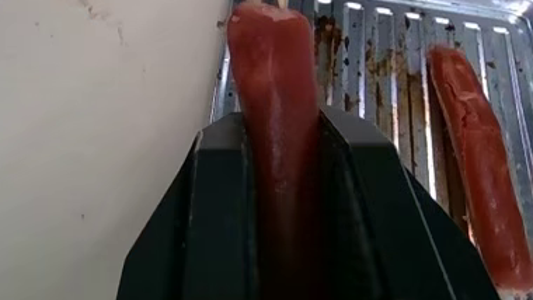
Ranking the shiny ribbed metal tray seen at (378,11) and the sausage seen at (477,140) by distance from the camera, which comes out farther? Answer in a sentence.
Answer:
Out of the shiny ribbed metal tray seen at (378,11) and the sausage seen at (477,140), the one further from the camera is the shiny ribbed metal tray.
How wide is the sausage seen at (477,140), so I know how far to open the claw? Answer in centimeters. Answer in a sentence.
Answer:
From the image, the width of the sausage seen at (477,140) is estimated at 1.5 cm.
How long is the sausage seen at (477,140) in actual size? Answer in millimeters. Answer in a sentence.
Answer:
The overall length of the sausage seen at (477,140) works out to 85 mm.
